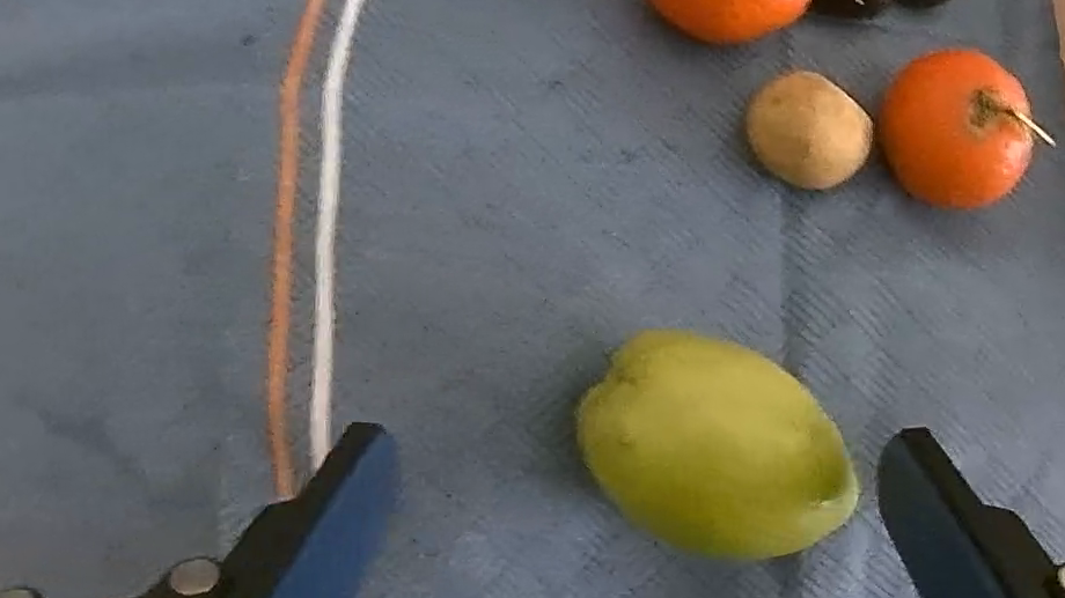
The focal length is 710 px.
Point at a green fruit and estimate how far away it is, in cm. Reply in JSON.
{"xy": [693, 432], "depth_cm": 13.5}
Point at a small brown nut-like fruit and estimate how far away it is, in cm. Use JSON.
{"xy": [809, 134], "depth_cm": 17.1}
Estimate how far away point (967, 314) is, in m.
0.18
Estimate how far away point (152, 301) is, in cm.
14.9
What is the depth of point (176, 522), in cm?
13.9
